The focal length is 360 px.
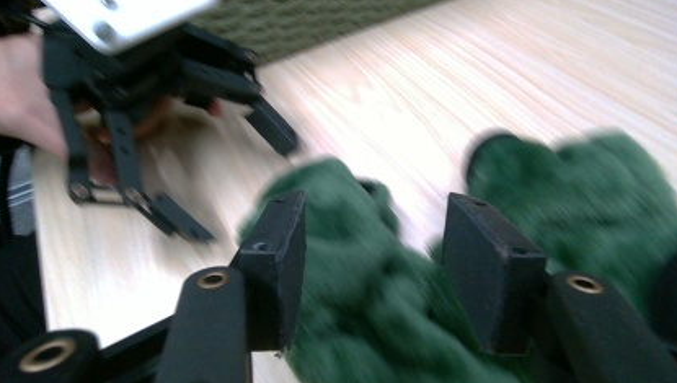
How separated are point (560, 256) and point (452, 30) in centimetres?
25.7

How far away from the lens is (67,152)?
0.17 metres

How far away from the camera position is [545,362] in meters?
0.07

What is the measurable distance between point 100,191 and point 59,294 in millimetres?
66

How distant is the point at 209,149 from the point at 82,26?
12.9cm

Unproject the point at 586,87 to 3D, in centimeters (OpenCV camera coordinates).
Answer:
(20.0, -8.4, 28.3)

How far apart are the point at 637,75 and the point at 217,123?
0.34 meters

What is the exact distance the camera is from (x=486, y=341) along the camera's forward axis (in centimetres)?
7.8

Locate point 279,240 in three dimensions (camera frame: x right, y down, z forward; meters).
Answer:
(-0.012, 0.010, 0.076)

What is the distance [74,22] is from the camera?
0.14m

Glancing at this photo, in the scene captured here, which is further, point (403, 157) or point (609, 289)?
point (403, 157)

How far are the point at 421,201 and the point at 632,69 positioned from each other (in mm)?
232

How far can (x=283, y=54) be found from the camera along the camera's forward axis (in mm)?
320

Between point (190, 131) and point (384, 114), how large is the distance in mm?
152

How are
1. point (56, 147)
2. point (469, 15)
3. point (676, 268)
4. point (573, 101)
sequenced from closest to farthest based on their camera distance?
point (676, 268) → point (56, 147) → point (573, 101) → point (469, 15)

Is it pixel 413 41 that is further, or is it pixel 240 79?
pixel 413 41

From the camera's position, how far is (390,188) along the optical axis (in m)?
0.23

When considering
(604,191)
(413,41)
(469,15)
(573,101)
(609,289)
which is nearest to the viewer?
(609,289)

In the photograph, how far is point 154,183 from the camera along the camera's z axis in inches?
9.77

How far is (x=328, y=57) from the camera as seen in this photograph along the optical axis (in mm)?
324

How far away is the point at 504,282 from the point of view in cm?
7.2

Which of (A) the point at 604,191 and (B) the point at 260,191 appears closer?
(A) the point at 604,191

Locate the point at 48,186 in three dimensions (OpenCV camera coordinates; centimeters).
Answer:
(-20.8, -0.3, 25.3)
